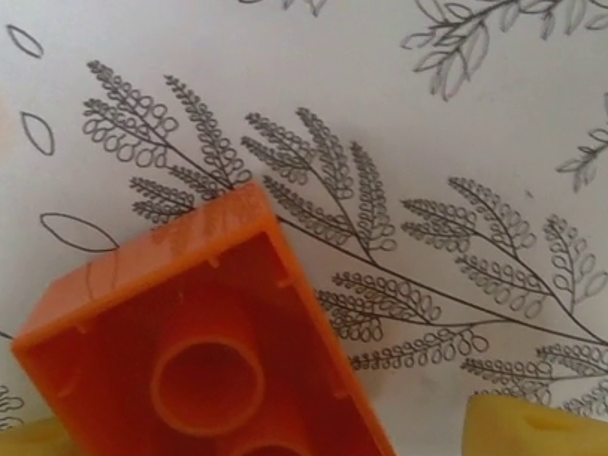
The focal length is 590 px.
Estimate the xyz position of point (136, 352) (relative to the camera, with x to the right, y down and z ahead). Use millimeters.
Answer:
(-22, 16, 78)

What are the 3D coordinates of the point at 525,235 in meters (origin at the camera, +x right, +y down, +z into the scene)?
(0.035, 0.001, 0.094)

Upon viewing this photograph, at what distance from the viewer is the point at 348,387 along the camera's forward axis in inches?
2.86

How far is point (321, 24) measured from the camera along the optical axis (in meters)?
0.08

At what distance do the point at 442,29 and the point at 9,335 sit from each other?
77 mm

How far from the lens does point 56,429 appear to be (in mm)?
80

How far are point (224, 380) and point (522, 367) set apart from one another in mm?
55

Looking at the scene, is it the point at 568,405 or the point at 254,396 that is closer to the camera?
the point at 254,396

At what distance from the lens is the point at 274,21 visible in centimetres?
7.8

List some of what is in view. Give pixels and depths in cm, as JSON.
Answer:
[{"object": "floral bench", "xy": [401, 24], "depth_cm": 8.1}, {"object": "small orange plastic brick", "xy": [221, 396], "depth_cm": 7.1}]

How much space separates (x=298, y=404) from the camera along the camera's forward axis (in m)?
0.08

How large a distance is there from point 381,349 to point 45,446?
0.05 m

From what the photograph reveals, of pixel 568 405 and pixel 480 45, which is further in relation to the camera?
pixel 568 405

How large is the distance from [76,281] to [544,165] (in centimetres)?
7.1

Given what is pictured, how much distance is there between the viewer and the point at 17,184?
0.08 meters

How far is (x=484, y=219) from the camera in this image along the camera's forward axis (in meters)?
0.09

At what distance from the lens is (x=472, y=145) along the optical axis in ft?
0.29
